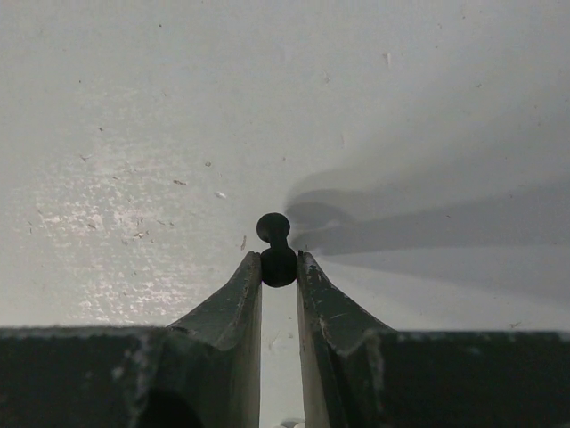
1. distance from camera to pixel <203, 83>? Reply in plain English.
The camera sees pixel <203, 83> at a depth of 14.1 cm.
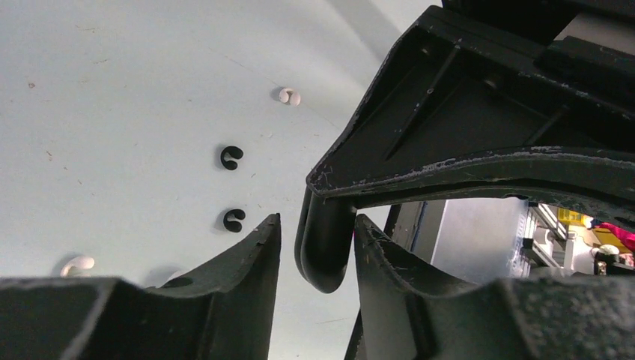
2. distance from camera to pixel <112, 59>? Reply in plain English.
The camera sees pixel <112, 59> at a depth of 30.0 cm.
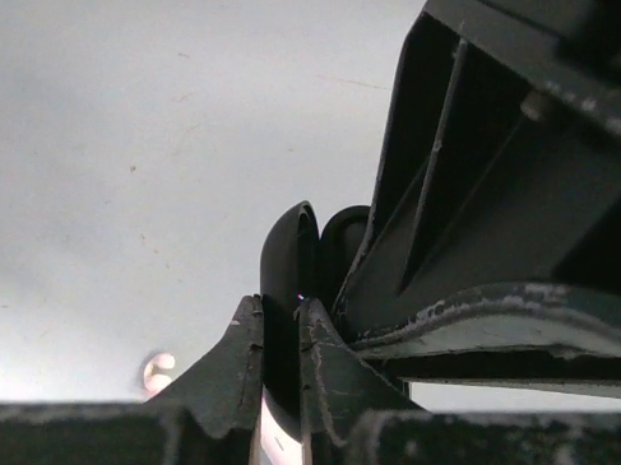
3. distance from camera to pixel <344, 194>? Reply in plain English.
The camera sees pixel <344, 194> at a depth of 40.9 cm.
